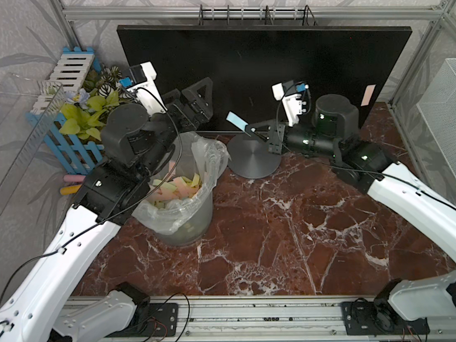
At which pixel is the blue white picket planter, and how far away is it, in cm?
(70, 72), 95.7 cm
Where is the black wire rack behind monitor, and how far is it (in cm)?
(205, 13), 95.8 cm
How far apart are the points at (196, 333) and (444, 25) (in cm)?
113.2
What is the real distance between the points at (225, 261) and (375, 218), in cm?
47.0
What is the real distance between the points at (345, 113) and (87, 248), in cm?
43.8
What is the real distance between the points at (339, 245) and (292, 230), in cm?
13.5
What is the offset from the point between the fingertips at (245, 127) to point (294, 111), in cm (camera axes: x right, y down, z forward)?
9.8, -3.2, -4.5
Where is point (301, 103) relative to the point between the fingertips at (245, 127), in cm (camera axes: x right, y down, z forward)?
11.2, -4.9, -4.6
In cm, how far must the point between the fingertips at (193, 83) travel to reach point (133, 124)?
20.7
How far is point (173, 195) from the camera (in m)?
0.891
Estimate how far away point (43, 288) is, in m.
0.388
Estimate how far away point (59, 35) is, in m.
0.978
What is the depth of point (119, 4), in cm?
96.0
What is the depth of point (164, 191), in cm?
90.0
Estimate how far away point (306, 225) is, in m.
0.910
